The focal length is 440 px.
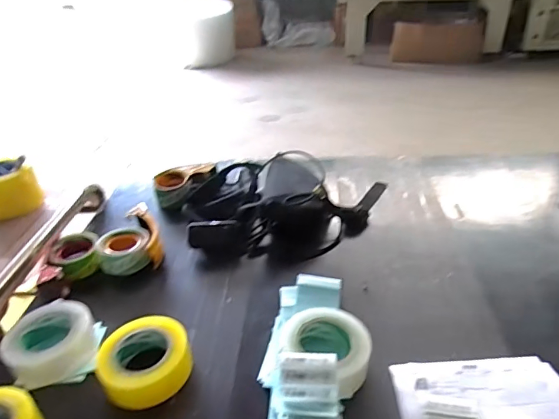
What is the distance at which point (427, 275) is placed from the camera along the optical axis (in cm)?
76.9

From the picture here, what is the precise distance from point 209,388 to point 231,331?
100mm

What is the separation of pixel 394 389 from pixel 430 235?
36.0cm

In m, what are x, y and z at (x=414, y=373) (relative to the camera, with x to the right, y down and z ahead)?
(0.184, 0.224, 0.602)

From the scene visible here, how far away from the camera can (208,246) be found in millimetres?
812

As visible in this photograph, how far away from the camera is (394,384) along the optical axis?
0.588 meters

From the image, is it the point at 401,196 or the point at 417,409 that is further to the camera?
the point at 401,196

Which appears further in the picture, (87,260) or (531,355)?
(87,260)

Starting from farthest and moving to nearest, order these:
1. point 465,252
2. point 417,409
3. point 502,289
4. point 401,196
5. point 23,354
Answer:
point 401,196 → point 465,252 → point 502,289 → point 23,354 → point 417,409

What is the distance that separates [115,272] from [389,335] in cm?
46.2

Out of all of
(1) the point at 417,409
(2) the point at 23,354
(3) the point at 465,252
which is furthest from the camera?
(3) the point at 465,252

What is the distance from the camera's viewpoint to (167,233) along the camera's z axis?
37.33 inches

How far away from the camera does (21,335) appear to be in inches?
24.09

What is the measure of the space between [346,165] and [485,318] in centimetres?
51.2

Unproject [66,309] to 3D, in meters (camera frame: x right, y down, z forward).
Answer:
(-0.317, 0.150, 0.667)

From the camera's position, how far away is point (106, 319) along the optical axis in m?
0.705

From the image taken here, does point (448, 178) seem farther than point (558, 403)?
Yes

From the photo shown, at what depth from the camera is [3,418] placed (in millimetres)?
532

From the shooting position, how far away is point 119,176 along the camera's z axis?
3.443ft

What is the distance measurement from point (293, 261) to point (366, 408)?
0.341 metres

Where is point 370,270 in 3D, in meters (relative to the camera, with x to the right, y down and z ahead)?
(0.163, 0.109, 0.789)

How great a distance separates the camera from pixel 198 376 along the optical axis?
24.43 inches

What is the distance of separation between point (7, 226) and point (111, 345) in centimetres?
39.3
